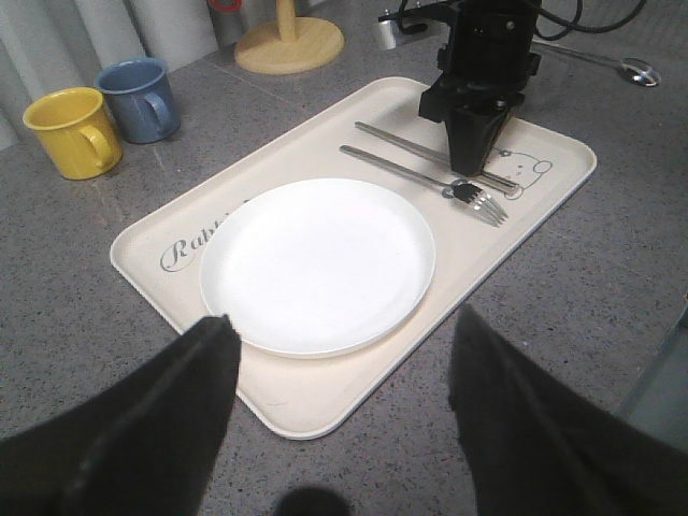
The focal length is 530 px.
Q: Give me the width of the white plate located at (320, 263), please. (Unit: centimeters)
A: approx. 18.4 centimeters
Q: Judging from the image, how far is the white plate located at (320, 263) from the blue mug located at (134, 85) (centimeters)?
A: approx. 32.2 centimeters
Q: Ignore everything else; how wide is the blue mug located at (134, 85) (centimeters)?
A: approx. 6.4 centimeters
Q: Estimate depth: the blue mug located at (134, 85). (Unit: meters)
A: approx. 0.582 meters
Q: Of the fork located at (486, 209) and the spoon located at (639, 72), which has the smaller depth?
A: the fork
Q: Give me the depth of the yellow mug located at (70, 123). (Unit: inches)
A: approx. 19.6 inches
